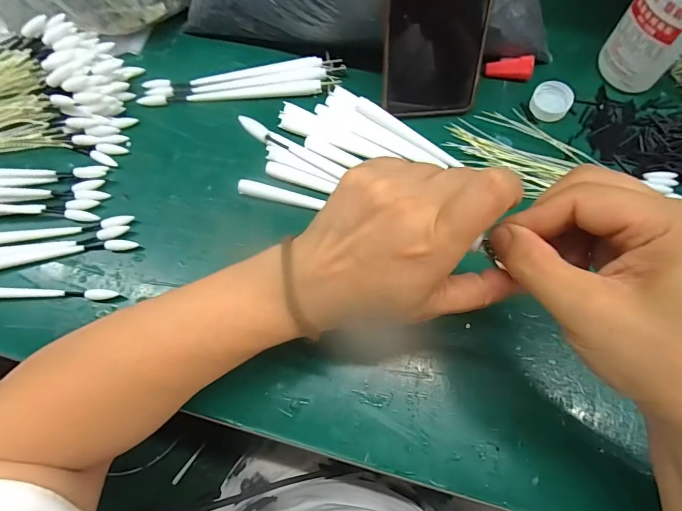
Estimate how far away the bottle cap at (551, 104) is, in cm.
33.7
